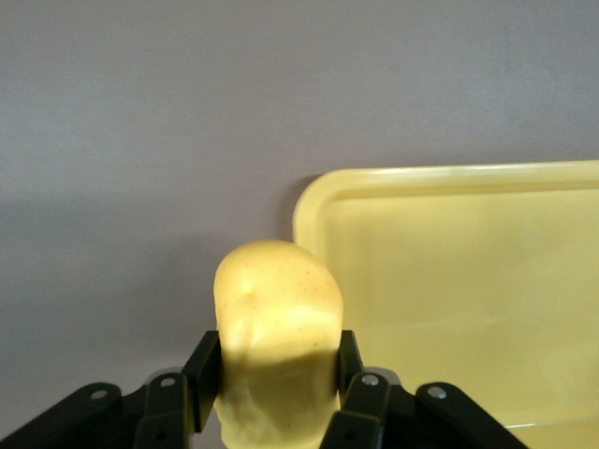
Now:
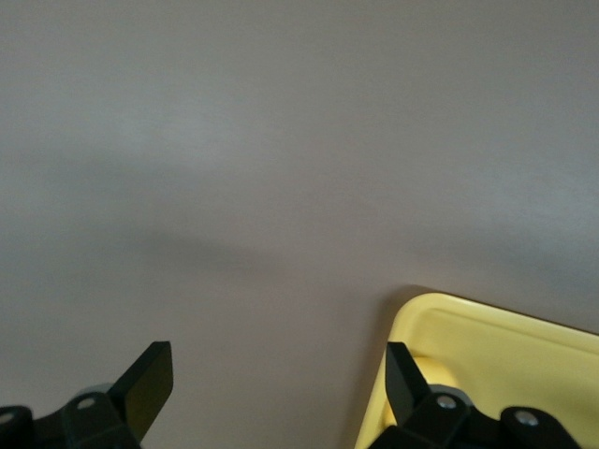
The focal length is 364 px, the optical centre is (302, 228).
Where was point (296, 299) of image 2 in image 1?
[156, 250]
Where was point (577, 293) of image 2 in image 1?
[491, 128]
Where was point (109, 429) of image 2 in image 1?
on the gripper
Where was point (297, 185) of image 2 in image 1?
[99, 92]
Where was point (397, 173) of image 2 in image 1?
[229, 35]
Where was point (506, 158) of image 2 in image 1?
out of view
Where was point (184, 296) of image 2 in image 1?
[1, 300]
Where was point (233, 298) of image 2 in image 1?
[72, 278]
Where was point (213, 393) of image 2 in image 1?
hidden
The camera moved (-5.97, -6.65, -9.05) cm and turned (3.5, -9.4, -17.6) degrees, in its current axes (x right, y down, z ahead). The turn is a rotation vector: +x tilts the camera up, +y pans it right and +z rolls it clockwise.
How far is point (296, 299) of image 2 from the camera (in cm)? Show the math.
Match in image 1: (156, 250)
Lens distortion: small
Corrected for the turn = (156, 250) rotated by (-3.5, 9.4, 17.6) degrees = (217, 236)
Parallax in x = 217 - 296 = -79 px
Pixels from centre = 217 - 302 = -85 px
Depth = (focal length · move right - pixels from centre · move ahead) / parallax = (364 · (-5.97) - (-85) · (-9.05)) / (-79) = (-2173.08 - 769.25) / (-79) = -2942.33 / (-79) = 37.2 cm
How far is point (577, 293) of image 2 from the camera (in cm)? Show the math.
Match in image 1: (491, 128)
Lens distortion: small
Corrected for the turn = (491, 128) rotated by (-3.5, 9.4, 17.6) degrees = (593, 219)
Parallax in y = 219 - 293 = -74 px
Pixels from centre = 219 - 228 = -9 px
Depth = (focal length · move down - pixels from centre · move ahead) / parallax = (364 · (-6.65) - (-9) · (-9.05)) / (-74) = (-2420.6 - 81.45) / (-74) = -2502.05 / (-74) = 33.8 cm
